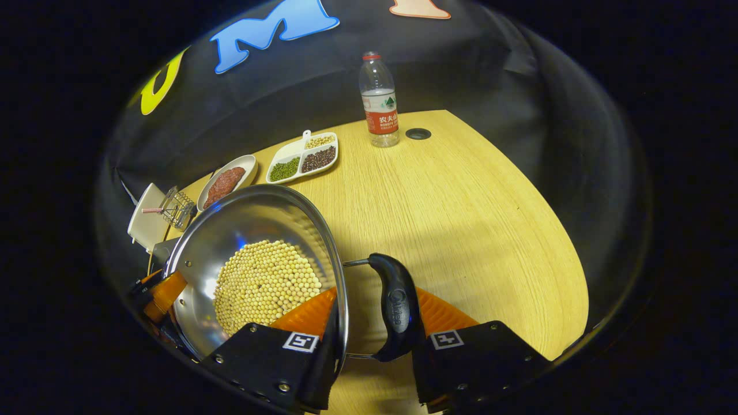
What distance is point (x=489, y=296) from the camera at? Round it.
about 0.15 m
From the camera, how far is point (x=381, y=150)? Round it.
about 0.34 m
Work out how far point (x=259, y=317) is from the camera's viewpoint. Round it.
about 0.15 m
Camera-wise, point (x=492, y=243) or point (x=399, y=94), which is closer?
point (x=492, y=243)
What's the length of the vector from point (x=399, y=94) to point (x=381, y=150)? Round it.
about 0.23 m
